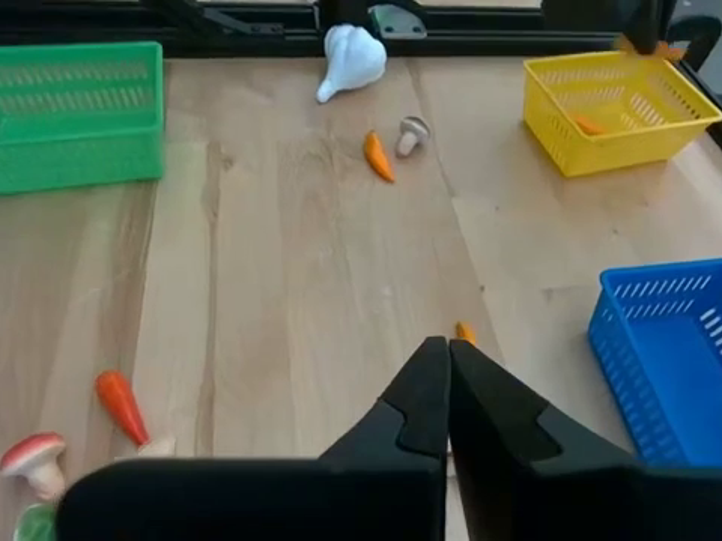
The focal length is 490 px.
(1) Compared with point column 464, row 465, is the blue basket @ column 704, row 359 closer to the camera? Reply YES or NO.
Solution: NO
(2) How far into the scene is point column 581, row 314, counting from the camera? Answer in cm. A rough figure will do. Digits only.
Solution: 34
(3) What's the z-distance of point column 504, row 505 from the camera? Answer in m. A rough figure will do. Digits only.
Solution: 0.07
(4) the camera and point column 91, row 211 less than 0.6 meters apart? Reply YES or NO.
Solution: YES
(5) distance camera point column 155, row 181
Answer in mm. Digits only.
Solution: 406
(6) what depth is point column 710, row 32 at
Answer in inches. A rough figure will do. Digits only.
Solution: 21
